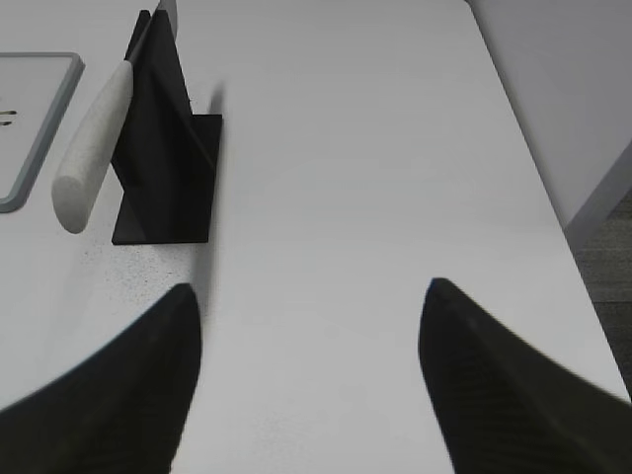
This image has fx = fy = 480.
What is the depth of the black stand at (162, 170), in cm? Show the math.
True span ≈ 16.7 cm
Edges: (154, 243), (177, 55)
Apparent span = √((177 − 154)² + (243 − 55)²) = 189 px
Distance = focal length × true span / apparent span = 480 × 16.7 / 189 = 42.4 cm
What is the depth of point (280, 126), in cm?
49.5
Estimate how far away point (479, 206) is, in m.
0.435
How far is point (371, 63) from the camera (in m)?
0.560
